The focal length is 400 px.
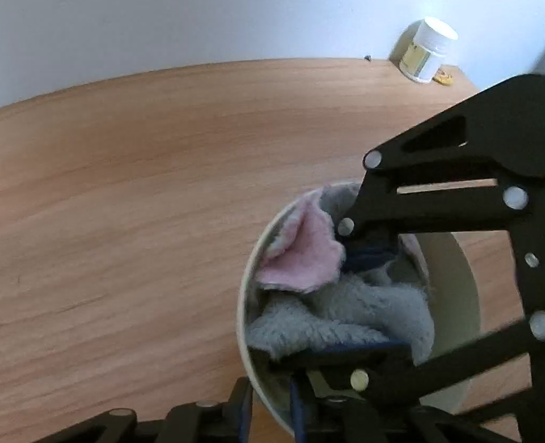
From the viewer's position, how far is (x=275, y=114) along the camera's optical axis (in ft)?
1.032

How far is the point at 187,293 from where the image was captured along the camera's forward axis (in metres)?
0.218

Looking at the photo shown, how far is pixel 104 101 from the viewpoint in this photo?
28.5cm

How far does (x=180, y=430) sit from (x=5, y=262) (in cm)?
19.1

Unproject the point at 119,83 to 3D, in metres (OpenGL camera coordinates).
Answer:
(-0.126, 0.119, -0.300)

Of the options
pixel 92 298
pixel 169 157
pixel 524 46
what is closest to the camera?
pixel 92 298

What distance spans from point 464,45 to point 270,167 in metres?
0.339

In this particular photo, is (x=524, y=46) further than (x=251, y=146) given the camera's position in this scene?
Yes

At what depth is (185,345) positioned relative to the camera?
0.202 metres

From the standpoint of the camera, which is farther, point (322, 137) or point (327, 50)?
point (327, 50)

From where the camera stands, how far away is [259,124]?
0.997 ft

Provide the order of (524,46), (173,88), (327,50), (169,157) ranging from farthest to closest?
(524,46), (327,50), (173,88), (169,157)

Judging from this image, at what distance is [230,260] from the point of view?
0.235 m

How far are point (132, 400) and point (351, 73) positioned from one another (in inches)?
13.65

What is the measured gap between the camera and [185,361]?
19.7 cm

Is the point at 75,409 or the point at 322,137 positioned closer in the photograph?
the point at 75,409

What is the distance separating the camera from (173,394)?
0.186 m

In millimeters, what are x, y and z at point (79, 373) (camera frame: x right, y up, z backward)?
(-103, -77, -179)

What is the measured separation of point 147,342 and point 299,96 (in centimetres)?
23.8

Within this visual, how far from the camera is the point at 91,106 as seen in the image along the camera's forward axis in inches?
11.02

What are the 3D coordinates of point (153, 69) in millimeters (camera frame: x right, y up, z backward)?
(-101, 135, -314)

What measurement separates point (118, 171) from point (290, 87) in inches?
6.68

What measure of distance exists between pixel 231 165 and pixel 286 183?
0.040 m
